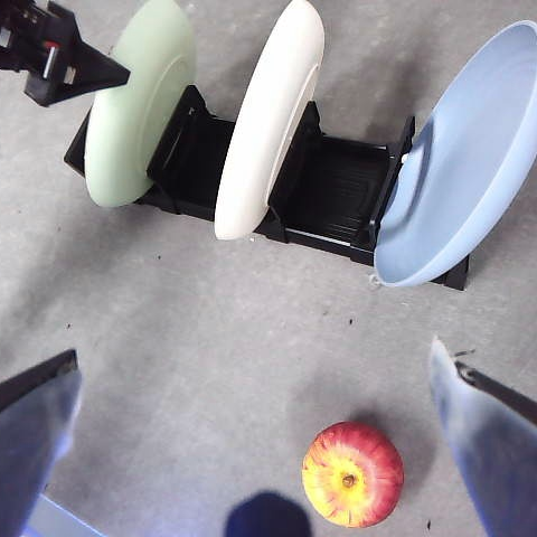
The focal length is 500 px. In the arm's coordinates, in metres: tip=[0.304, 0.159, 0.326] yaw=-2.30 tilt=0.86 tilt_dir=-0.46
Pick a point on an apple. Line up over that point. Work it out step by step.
Apple: pixel (352, 469)
Going straight down, the gripper lands at: (362, 453)
Offset right in the image: about -0.008 m
Offset up in the image: about -0.009 m
Image right, in the arm's axes = (cos(yaw), sin(yaw)) = (cos(-2.30), sin(-2.30)) = (-0.666, -0.746)
Image up, in the arm's axes = (-sin(yaw), cos(yaw)) = (0.746, -0.666)
Move = offset right * image right + offset up * image up = -0.008 * (-0.666, -0.746) + (-0.009) * (0.746, -0.666) = (-0.001, 0.012) m
Target = tip + move = (0.304, 0.159) + (-0.001, 0.012) = (0.303, 0.171) m
Length of the move = sqrt((-0.001)^2 + 0.012^2) = 0.012 m
Already lined up (within 0.02 m)? 0.012 < 0.02, so yes
